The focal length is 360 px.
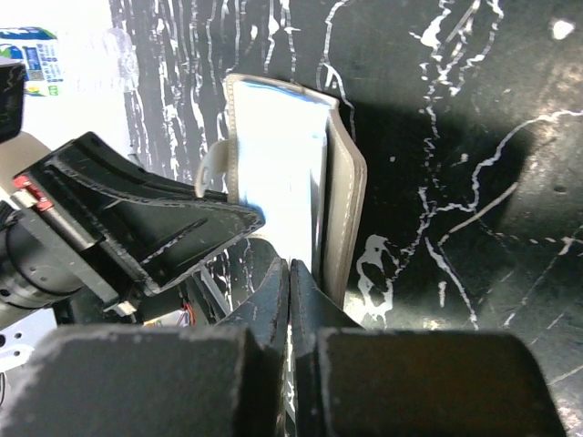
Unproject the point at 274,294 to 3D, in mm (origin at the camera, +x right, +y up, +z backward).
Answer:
(-6, -21, -103)

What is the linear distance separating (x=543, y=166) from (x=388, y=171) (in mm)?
56

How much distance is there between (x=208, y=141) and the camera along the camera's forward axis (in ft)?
0.981

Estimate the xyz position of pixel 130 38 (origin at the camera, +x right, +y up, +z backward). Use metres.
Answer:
(-0.200, 0.224, -0.430)

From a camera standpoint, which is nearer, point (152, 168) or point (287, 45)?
point (287, 45)

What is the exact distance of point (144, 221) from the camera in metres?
0.216

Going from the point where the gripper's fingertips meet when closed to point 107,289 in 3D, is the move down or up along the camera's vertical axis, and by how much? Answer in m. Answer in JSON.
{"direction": "down", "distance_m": 0.020}

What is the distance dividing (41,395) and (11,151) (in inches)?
9.02

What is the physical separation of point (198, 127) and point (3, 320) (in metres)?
0.198

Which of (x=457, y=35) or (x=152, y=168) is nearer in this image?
(x=457, y=35)

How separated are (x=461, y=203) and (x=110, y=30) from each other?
0.467 meters

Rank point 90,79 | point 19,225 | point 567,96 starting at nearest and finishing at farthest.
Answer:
point 567,96 < point 19,225 < point 90,79

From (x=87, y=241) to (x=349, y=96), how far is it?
0.516ft

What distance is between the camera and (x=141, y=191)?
0.681 ft

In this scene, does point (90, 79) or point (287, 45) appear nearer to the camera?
point (287, 45)

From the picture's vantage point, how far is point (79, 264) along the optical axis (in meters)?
0.198

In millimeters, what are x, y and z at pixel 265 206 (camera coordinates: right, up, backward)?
(-18, 10, -218)

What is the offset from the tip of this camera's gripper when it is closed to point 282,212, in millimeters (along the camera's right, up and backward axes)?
(-5, 25, -58)

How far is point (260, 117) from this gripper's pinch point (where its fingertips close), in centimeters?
8.7

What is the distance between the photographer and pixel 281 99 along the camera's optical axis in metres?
0.174

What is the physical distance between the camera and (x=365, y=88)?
0.141 metres

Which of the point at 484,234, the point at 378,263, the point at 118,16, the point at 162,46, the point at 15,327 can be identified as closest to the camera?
the point at 484,234

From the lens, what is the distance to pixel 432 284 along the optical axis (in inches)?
5.41

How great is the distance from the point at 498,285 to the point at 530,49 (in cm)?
6.9

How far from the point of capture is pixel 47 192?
181mm

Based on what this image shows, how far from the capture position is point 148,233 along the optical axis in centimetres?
22.0

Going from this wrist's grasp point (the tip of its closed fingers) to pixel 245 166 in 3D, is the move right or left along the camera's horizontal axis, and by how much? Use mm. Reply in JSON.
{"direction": "left", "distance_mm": 28}
